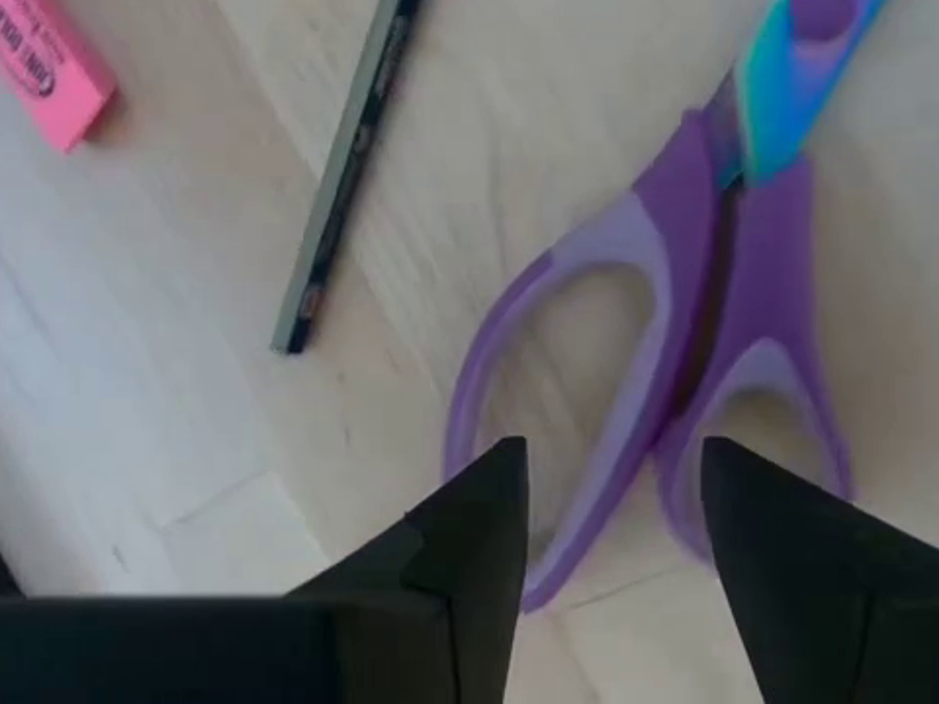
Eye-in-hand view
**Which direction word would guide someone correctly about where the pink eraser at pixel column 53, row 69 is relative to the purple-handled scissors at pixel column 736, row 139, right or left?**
left

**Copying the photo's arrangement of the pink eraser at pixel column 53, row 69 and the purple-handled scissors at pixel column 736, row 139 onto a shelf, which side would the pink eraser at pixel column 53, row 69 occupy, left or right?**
left

